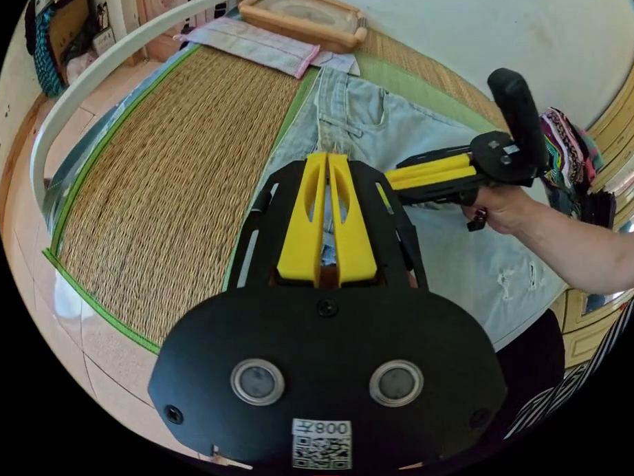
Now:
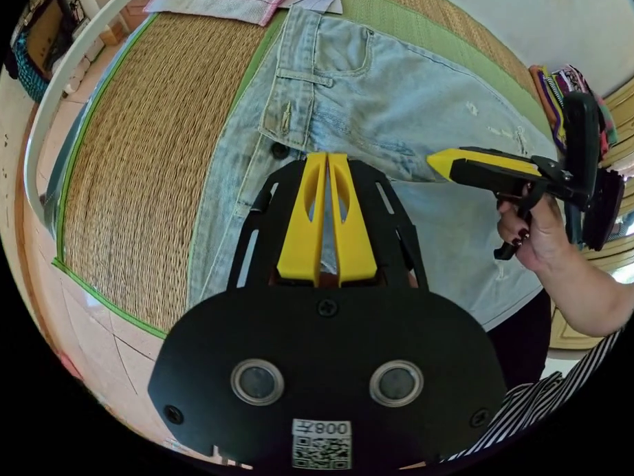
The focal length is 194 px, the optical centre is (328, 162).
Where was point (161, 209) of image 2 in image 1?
[199, 224]
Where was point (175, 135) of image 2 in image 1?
[220, 157]
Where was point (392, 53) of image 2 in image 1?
[403, 112]
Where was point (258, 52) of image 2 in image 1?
[296, 100]
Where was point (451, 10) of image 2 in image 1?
[444, 73]
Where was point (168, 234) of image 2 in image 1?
[203, 249]
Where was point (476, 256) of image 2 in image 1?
[483, 277]
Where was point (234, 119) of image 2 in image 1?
[281, 150]
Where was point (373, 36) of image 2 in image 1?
[388, 95]
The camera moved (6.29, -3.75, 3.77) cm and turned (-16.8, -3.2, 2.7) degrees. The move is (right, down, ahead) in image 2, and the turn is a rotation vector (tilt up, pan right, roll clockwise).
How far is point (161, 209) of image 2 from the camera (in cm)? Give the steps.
Match in image 1: (199, 224)
Lens distortion: too large to triangulate
Depth ~ 18.1 cm
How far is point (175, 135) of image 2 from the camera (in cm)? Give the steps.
Match in image 1: (220, 157)
Lens distortion: too large to triangulate
Depth ~ 20.8 cm
